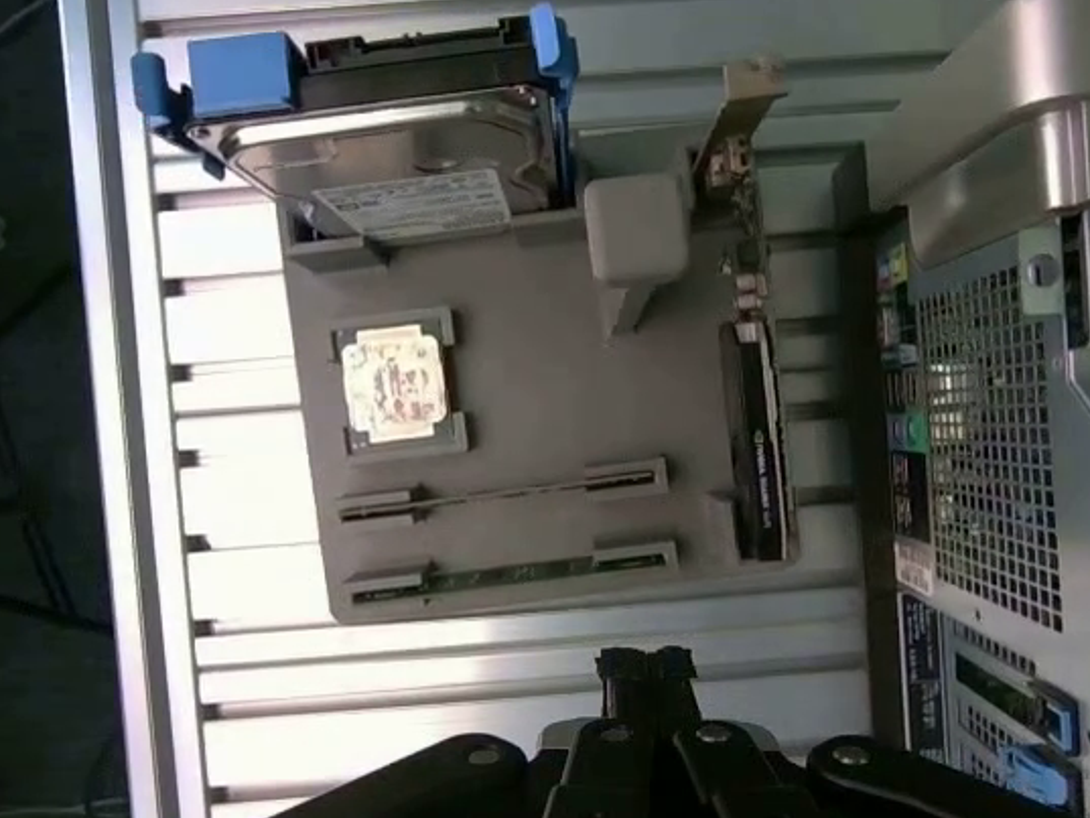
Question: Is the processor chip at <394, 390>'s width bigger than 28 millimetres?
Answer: Yes

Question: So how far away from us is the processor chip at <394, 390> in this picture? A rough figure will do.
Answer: 349 millimetres

